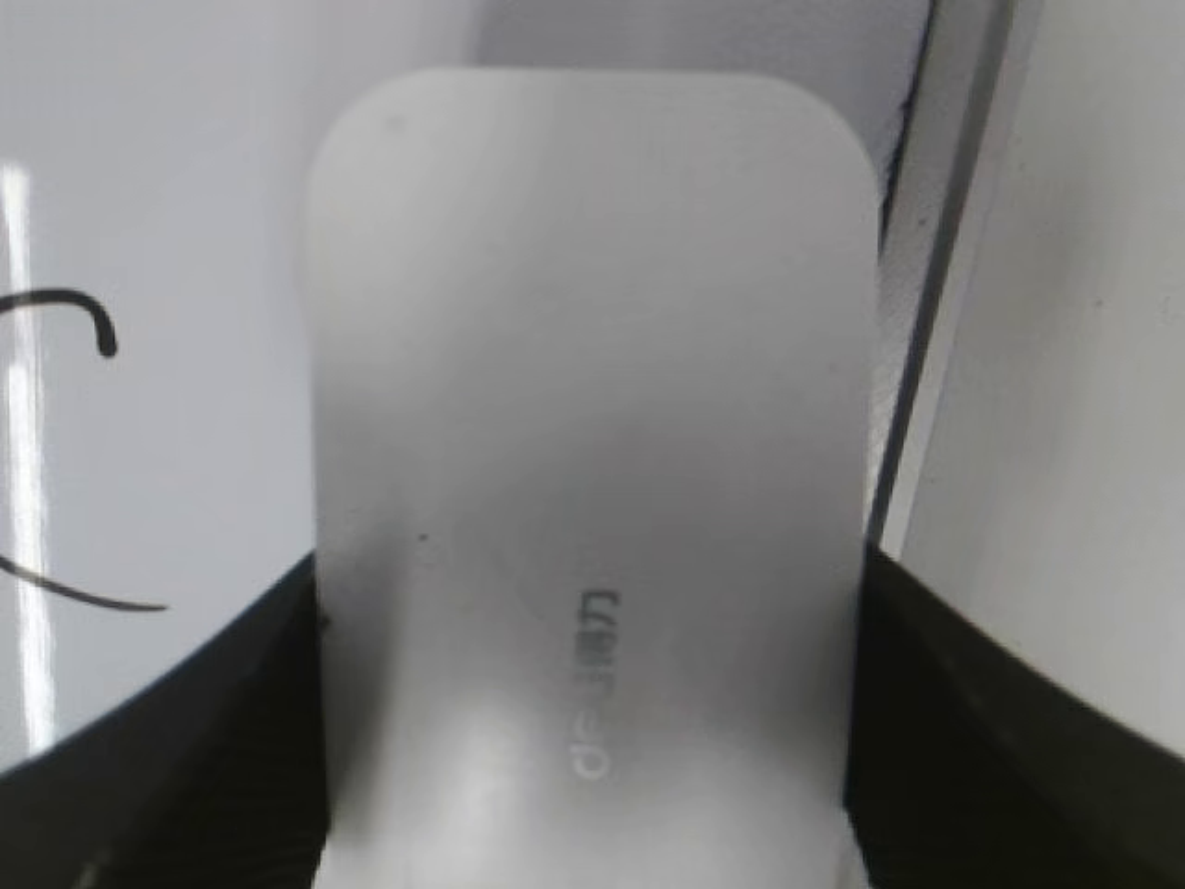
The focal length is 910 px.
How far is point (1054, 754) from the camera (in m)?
0.07
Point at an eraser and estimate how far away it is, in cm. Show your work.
Pixel: (593, 371)
Endpoints: (317, 478), (863, 478)
Span in the image = 863 - 317 = 546 px
True span: about 6.2 cm
Distance = focal length * true span / span in the image = 910 * 6.2 / 546 = 10.3 cm
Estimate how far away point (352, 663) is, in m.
0.10
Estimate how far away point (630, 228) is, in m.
0.10
